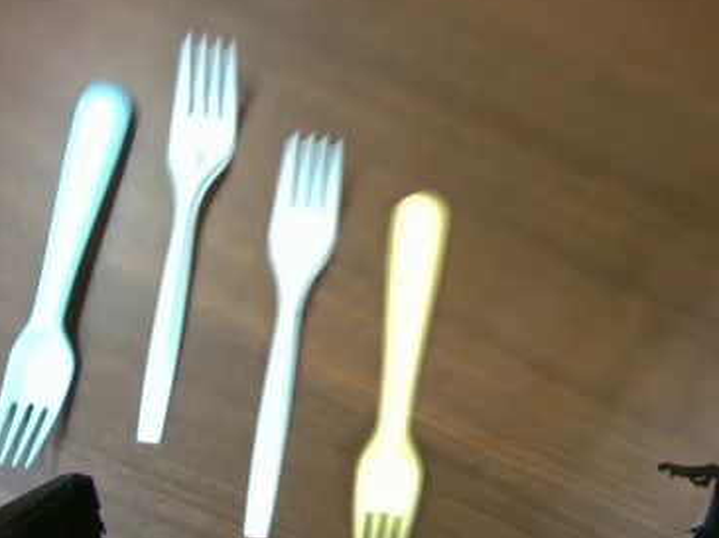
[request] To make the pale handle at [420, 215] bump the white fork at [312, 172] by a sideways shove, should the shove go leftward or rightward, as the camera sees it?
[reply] leftward
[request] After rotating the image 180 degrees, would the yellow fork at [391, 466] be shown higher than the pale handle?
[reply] yes
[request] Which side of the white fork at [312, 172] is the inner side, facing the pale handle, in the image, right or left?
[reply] right
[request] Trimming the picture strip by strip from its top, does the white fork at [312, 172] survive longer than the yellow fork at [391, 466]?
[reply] no
